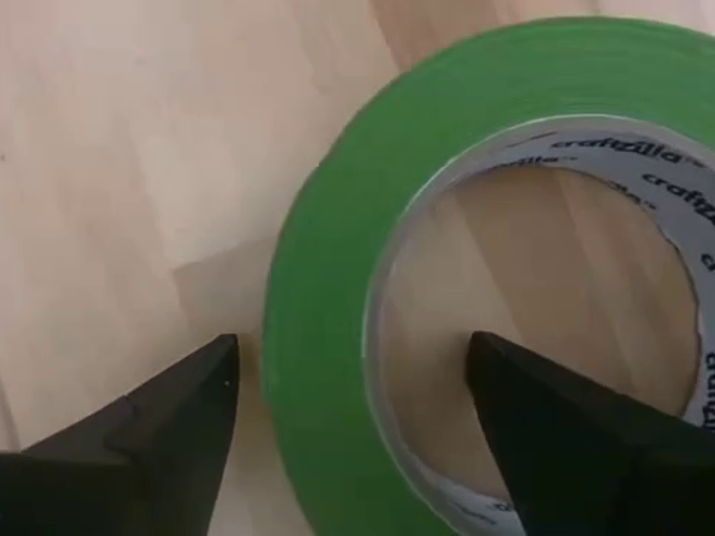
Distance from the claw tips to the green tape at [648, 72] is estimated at 8 centimeters.
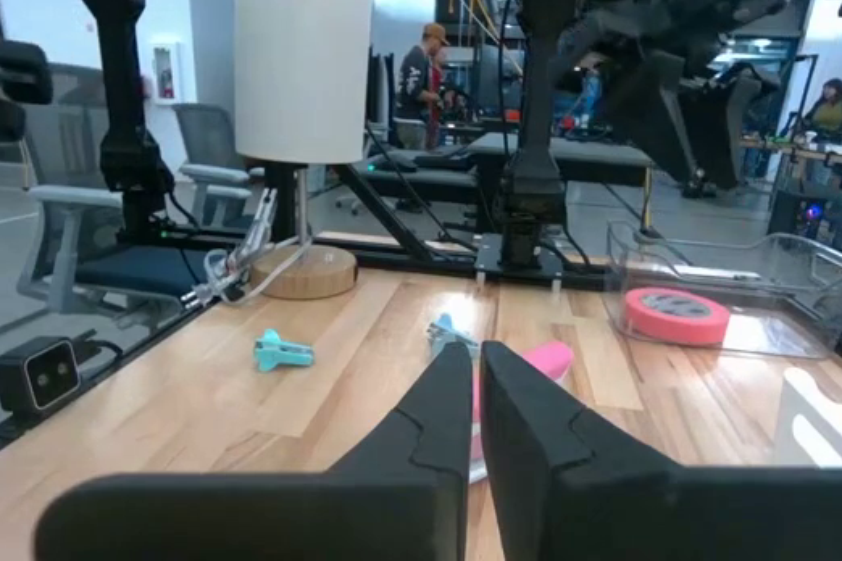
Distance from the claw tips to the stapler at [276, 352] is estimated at 41 centimeters.
